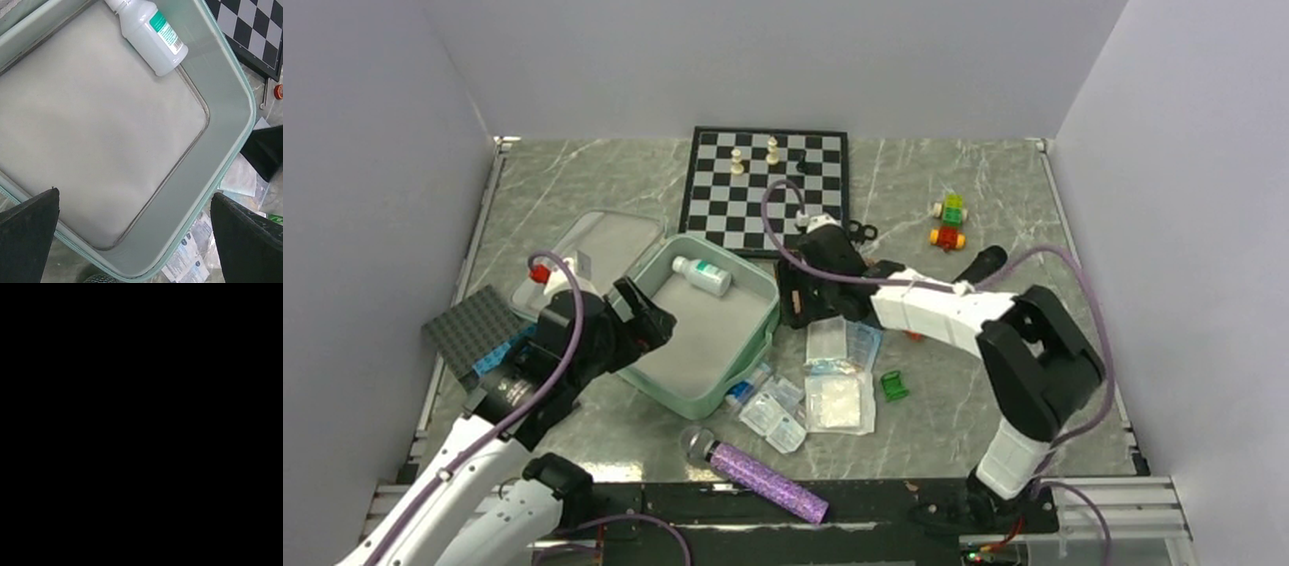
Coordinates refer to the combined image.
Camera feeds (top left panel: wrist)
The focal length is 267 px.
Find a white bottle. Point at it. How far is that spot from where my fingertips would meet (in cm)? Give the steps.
Where the fingertips would meet: pixel (133, 196), depth: about 14.9 cm
White bottle: pixel (149, 30), depth: about 27.6 cm
Ahead = object depth - fingertip depth = 27.6 - 14.9 = 12.7 cm
Right of the fingertips: about 1.1 cm
Down from the fingertips: about -15.7 cm
Straight-line distance = sqrt(ahead^2 + right^2 + down^2) = sqrt(12.7^2 + 1.1^2 + (-15.7)^2) = 20.2 cm
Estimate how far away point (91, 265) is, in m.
0.301
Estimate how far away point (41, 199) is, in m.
0.127
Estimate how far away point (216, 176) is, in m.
0.288
